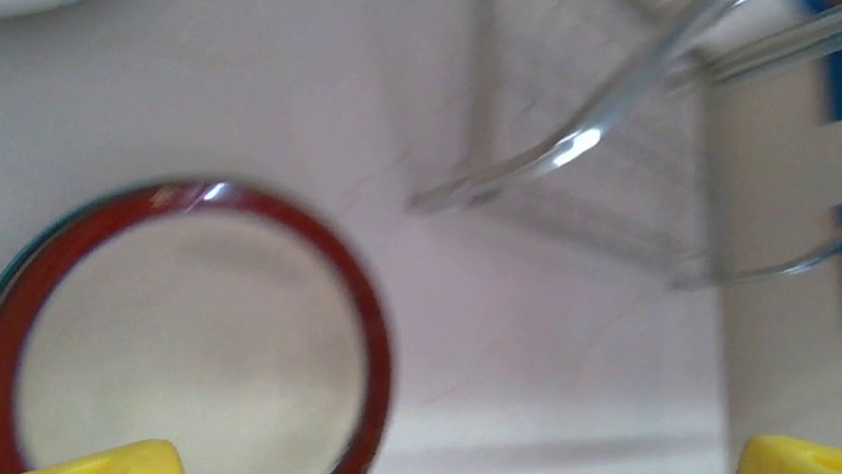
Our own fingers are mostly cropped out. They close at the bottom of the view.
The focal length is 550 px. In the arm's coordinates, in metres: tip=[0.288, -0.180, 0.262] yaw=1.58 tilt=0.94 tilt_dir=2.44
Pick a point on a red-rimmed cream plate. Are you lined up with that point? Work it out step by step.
Red-rimmed cream plate: pixel (198, 314)
Going straight down, the gripper lands at: (133, 409)
Offset right in the image: about 0.026 m
Offset up in the image: about 0.050 m
Image right, in the arm's axes = (cos(yaw), sin(yaw)) = (cos(1.58), sin(1.58)) = (-0.009, 1.000)
Image up, in the arm's axes = (-sin(yaw), cos(yaw)) = (-1.000, -0.009)
Move = offset right * image right + offset up * image up = 0.026 * (-0.009, 1.000) + 0.050 * (-1.000, -0.009) = (-0.050, 0.026) m
New position = tip + move = (0.288, -0.180) + (-0.050, 0.026) = (0.238, -0.154) m
Distance to move = sqrt((-0.050)^2 + 0.026^2) = 0.056 m
Lined up (within 0.02 m)? 0.056 >= 0.02, so no
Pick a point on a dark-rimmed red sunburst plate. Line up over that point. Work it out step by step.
Dark-rimmed red sunburst plate: pixel (42, 265)
Going straight down, the gripper lands at: (133, 409)
Offset right in the image: about -0.047 m
Offset up in the image: about 0.064 m
Image right, in the arm's axes = (cos(yaw), sin(yaw)) = (cos(1.58), sin(1.58)) = (-0.009, 1.000)
Image up, in the arm's axes = (-sin(yaw), cos(yaw)) = (-1.000, -0.009)
Move = offset right * image right + offset up * image up = -0.047 * (-0.009, 1.000) + 0.064 * (-1.000, -0.009) = (-0.064, -0.048) m
New position = tip + move = (0.288, -0.180) + (-0.064, -0.048) = (0.224, -0.228) m
Distance to move = sqrt((-0.064)^2 + (-0.048)^2) = 0.080 m
Lined up before moving (within 0.02 m)? 0.080 >= 0.02, so no
